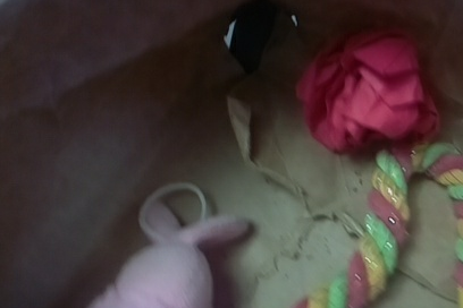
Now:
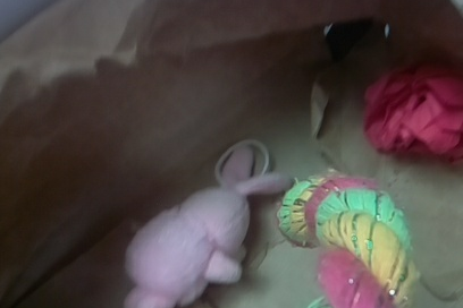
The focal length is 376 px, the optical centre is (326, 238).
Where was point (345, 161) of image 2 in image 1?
[294, 178]
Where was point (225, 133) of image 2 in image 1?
[145, 190]
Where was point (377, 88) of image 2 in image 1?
[303, 82]
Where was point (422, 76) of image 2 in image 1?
[350, 50]
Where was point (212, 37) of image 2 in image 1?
[77, 72]
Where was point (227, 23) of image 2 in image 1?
[86, 46]
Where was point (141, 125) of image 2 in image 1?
[31, 208]
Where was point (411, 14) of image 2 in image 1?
out of view
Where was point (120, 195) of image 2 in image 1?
[38, 301]
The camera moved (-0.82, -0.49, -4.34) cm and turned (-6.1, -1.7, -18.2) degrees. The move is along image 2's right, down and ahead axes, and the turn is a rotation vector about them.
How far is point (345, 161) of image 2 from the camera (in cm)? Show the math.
In image 1: (294, 178)
Lens distortion: small
Corrected for the turn = (294, 178) rotated by (6.1, 1.7, 18.2) degrees = (332, 131)
Parallax in y = 131 − 161 = -30 px
Pixels from centre = 131 − 238 = -107 px
Depth = (focal length × move down − pixels from centre × move ahead) / parallax = (376 × (-0.49) − (-107) × (-4.34)) / (-30) = (-184.24 − 464.38) / (-30) = -648.62 / (-30) = 21.6 cm
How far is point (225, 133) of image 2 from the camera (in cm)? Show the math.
In image 1: (145, 190)
Lens distortion: small
Corrected for the turn = (145, 190) rotated by (6.1, 1.7, 18.2) degrees = (184, 96)
Parallax in x = 184 − 225 = -41 px
Pixels from centre = 184 − 326 = -142 px
Depth = (focal length × move right − pixels from centre × move ahead) / parallax = (376 × (-0.82) − (-142) × (-4.34)) / (-41) = (-308.32 − 616.28) / (-41) = -924.6 / (-41) = 22.6 cm
